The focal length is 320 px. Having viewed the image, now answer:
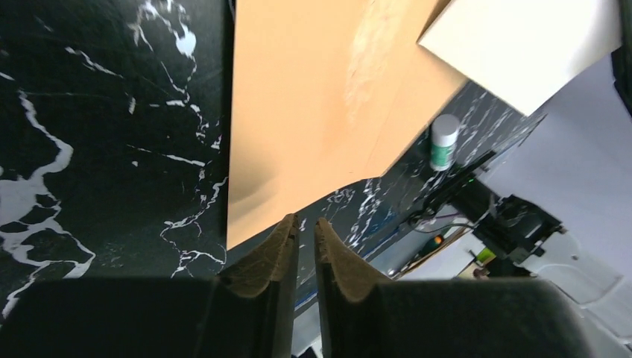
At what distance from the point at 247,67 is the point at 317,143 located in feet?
0.220

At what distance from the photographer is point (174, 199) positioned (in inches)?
5.09

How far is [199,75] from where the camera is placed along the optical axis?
9.9 cm

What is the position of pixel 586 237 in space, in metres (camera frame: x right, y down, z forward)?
(0.599, 0.120, 0.689)

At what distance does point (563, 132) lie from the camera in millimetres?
636

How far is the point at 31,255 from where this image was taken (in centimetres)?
10.4

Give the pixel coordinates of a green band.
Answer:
(441, 156)

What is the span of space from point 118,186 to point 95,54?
46mm

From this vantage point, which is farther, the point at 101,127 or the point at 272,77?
the point at 272,77

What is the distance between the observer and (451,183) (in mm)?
493

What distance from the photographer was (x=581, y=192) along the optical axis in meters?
0.657

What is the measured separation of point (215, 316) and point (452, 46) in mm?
175

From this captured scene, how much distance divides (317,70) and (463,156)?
36.3 cm

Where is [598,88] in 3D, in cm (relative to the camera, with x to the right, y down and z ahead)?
(51.0, -16.6, 56.4)

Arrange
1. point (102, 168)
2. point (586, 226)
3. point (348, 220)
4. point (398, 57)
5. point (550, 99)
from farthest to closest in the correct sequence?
point (586, 226) > point (550, 99) > point (348, 220) > point (398, 57) > point (102, 168)

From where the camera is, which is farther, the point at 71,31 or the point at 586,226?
the point at 586,226

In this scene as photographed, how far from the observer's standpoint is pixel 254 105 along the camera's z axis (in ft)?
0.400

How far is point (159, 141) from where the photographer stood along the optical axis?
0.106m
